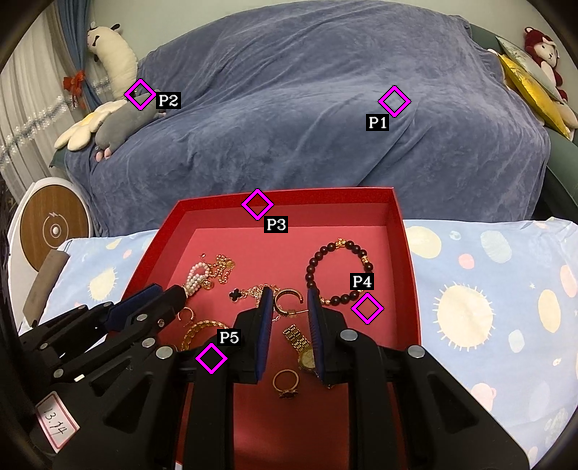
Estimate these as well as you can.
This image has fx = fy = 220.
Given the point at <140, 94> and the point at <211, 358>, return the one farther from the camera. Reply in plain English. Depth comparison of the point at <140, 94> and the point at <211, 358>: the farther is the point at <140, 94>.
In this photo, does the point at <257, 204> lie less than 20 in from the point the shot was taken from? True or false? true
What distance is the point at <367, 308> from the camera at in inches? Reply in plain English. The point at <367, 308> appears at a camera distance of 6.5 in.
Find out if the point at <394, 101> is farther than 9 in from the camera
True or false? true
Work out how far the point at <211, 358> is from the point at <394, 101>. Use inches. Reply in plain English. The Euclidean distance from the point at <211, 358> to the point at <394, 101> measures 27.9 in.
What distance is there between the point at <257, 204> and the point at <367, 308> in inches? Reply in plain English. Measured point to point, the point at <257, 204> and the point at <367, 308> are 5.8 in apart.
